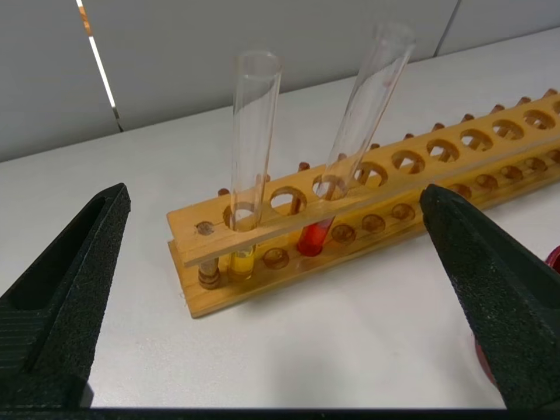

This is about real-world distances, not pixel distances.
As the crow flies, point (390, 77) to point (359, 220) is 16.6 cm.
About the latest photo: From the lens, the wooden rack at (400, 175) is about 25.2 cm away.
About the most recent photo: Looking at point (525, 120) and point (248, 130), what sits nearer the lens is point (248, 130).
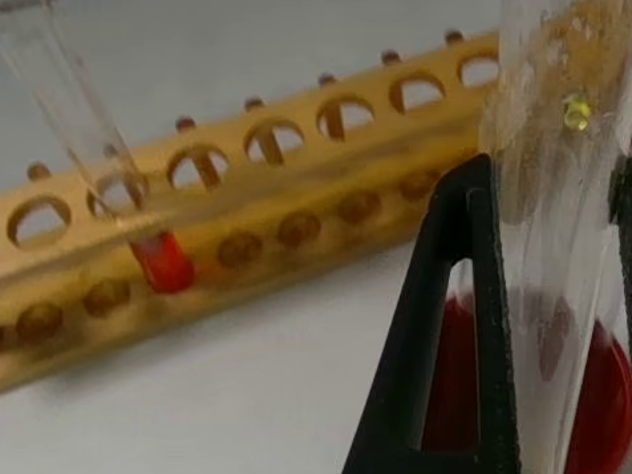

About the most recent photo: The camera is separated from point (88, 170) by 30.5 cm.
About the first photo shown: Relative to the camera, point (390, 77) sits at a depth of 16.7 cm.
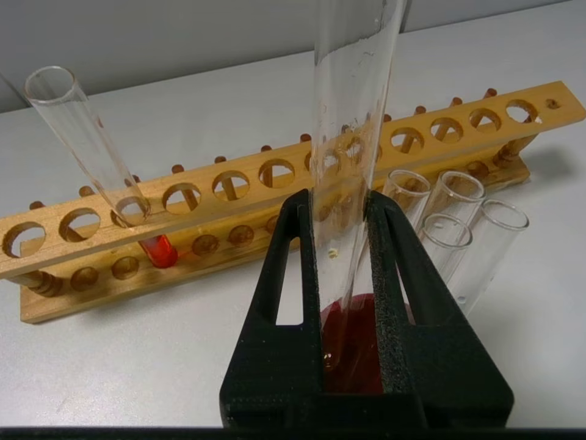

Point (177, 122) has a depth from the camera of 37.8 cm.
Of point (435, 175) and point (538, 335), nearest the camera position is point (538, 335).
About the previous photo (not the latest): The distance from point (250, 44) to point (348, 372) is 19.5 cm.
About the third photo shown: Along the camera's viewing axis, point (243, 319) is 29.0 cm out.
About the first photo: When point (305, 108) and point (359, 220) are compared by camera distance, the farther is point (305, 108).
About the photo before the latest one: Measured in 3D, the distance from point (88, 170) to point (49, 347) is 12.1 cm.
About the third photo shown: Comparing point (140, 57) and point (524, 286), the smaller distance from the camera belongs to point (524, 286).
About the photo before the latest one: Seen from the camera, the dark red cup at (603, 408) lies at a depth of 25.4 cm.
